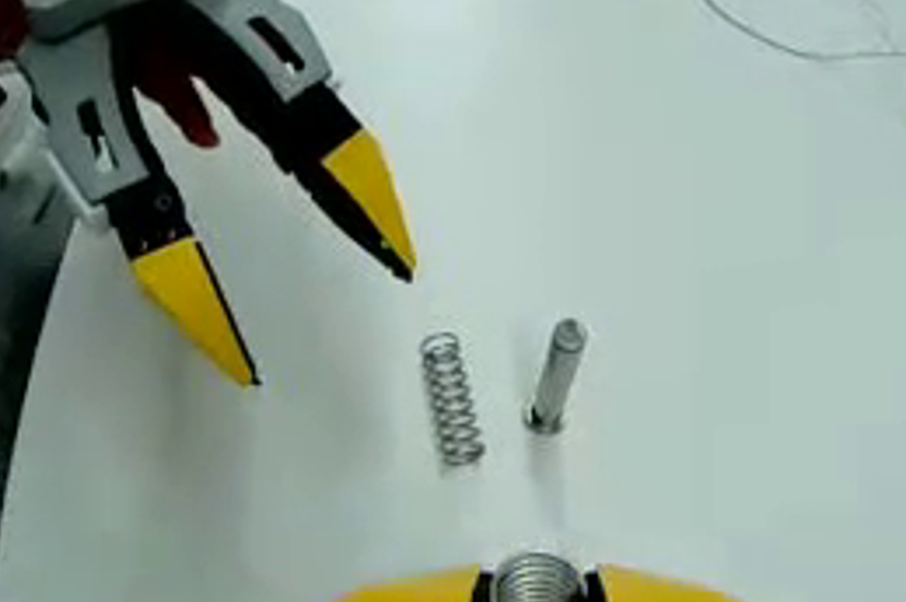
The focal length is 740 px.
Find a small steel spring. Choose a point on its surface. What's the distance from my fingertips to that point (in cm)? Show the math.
Where the fingertips would meet: at (564, 563), depth ~ 12.5 cm
Small steel spring: at (463, 446), depth ~ 26.5 cm
Forward = object depth - fingertip depth = 26.5 - 12.5 = 14.0 cm
Right of the fingertips ~ -3.3 cm
Down from the fingertips ~ 2.0 cm
Distance = sqrt(forward**2 + right**2 + down**2) = sqrt(14.0**2 + (-3.3)**2 + 2.0**2) = 14.5 cm
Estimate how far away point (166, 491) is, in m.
0.236
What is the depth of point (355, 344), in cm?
29.4
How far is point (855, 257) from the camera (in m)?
0.371
